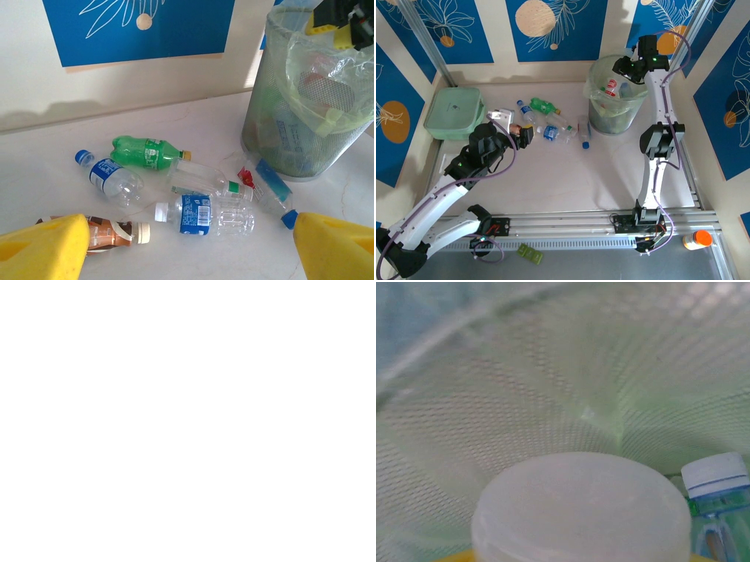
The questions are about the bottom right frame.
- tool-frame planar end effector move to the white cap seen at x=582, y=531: Right 0.1cm / up 3.0cm
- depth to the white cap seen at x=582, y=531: 6.2cm
